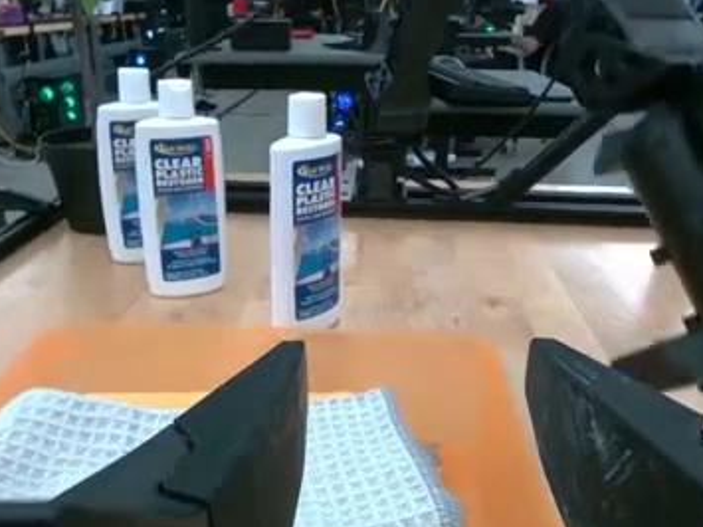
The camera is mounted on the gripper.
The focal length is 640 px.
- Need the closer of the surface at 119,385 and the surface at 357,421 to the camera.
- The surface at 357,421, I think.
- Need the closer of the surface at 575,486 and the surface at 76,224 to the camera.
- The surface at 575,486, I think.
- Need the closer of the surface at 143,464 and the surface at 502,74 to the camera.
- The surface at 143,464, I think.
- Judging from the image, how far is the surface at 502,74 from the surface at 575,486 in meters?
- 1.376 meters or so.
